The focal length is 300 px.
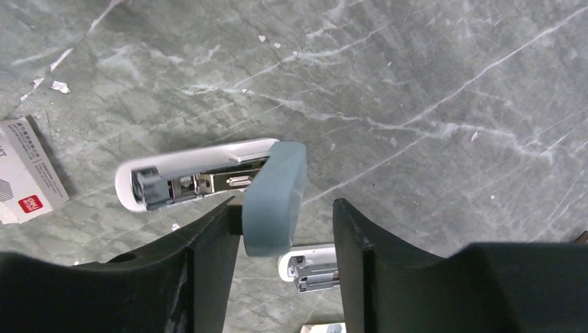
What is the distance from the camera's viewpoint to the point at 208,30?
0.185 m

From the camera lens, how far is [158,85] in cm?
18.6

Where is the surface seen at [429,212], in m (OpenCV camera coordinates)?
(0.124, 0.045, 0.287)

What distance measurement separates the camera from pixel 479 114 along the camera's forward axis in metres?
0.268

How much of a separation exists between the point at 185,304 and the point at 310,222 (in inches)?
7.05

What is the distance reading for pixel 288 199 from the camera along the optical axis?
133mm

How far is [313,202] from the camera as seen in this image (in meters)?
0.245

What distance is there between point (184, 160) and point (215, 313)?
111mm

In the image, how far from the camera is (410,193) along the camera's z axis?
272 millimetres

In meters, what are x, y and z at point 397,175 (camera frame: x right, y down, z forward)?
(0.086, 0.009, 0.262)

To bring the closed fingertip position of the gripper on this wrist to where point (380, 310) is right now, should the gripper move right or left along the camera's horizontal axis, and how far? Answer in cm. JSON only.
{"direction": "right", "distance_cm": 2.3}

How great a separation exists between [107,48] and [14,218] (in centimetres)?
10.8

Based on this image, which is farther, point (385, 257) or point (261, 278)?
point (261, 278)

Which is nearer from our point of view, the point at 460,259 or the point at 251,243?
the point at 460,259

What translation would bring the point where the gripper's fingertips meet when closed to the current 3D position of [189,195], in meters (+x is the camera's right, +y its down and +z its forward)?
(-0.061, 0.000, 0.032)

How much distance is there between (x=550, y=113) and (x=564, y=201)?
0.120m

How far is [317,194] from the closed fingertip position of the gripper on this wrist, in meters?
0.098

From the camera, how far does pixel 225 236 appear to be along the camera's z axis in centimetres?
11.6

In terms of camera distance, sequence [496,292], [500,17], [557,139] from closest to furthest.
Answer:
[496,292], [500,17], [557,139]

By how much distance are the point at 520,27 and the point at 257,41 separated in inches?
8.84

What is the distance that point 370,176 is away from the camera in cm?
25.4

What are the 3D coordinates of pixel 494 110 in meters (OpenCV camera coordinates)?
(0.177, -0.049, 0.271)

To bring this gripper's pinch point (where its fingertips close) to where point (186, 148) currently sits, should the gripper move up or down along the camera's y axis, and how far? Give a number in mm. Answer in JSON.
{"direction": "up", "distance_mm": 30}

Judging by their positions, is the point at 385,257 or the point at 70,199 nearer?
the point at 385,257

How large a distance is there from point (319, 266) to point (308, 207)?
4.8 centimetres

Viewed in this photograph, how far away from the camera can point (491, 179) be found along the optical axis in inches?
11.72

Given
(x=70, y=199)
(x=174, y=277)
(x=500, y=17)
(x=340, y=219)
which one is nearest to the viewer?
(x=174, y=277)
